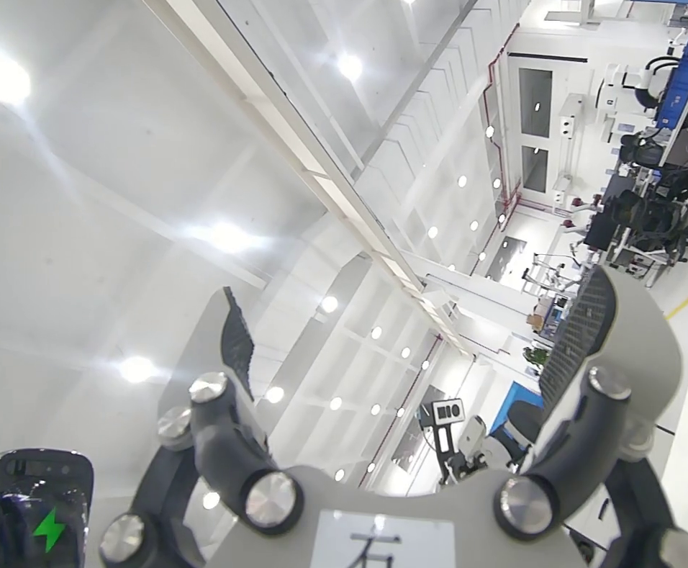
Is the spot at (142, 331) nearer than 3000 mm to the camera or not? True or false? false
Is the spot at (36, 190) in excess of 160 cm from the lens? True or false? true
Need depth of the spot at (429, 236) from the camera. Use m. 5.816 m
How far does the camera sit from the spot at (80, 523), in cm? 51.5 cm
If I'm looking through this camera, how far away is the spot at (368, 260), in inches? 202.0 in
